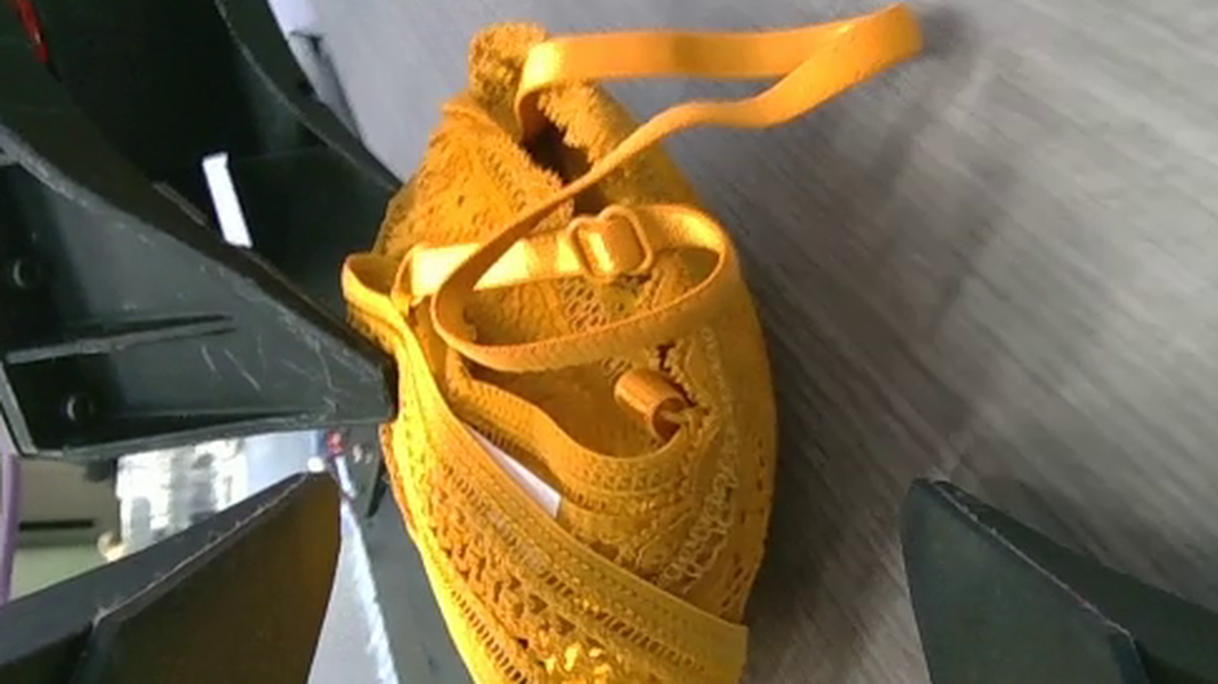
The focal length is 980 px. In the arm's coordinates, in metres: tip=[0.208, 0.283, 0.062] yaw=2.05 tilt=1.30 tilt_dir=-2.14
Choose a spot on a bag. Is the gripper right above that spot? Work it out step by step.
Bag: at (547, 284)
Going straight down, the gripper lands at: (661, 500)
Error right in the picture: about -0.014 m
Error up in the picture: about 0.036 m
Picture right, in the arm's axes = (cos(yaw), sin(yaw)) = (cos(2.05), sin(2.05)) = (-0.461, 0.887)
Picture up, in the arm's axes = (-sin(yaw), cos(yaw)) = (-0.887, -0.461)
Move = error right * picture right + error up * picture up = -0.014 * (-0.461, 0.887) + 0.036 * (-0.887, -0.461) = (-0.025, -0.029) m
New position = tip + move = (0.208, 0.283) + (-0.025, -0.029) = (0.183, 0.254) m
Distance to move = sqrt((-0.025)^2 + (-0.029)^2) = 0.038 m
Lined up (within 0.02 m)? 0.038 >= 0.02, so no
